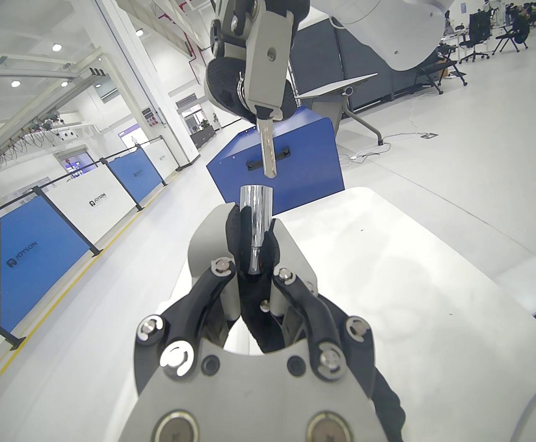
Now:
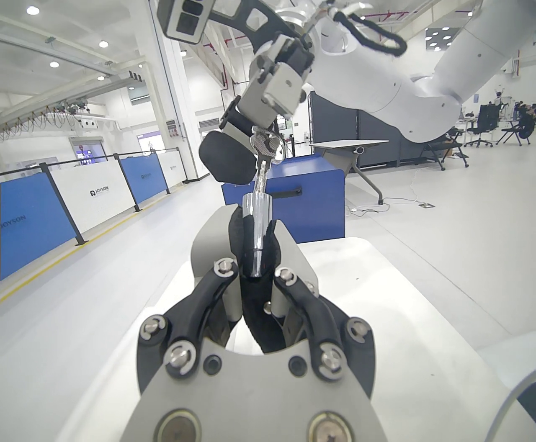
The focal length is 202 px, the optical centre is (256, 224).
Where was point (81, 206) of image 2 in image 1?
[85, 218]
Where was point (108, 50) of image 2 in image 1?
[63, 53]
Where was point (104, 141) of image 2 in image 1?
[89, 148]
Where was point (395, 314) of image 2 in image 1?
[405, 259]
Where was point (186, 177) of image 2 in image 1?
[178, 164]
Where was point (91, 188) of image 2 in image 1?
[89, 199]
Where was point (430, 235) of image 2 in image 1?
[437, 167]
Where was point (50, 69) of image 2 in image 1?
[12, 89]
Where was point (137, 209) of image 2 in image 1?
[139, 208]
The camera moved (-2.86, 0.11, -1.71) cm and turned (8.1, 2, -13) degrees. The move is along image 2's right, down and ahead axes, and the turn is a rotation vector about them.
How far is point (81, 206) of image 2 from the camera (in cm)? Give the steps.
Same point in image 1: (85, 218)
Lens distortion: too large to triangulate
Estimated depth ≈ 298.3 cm
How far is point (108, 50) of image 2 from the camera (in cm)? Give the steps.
Same point in image 1: (63, 53)
Lens distortion: too large to triangulate
Estimated depth ≈ 415.8 cm
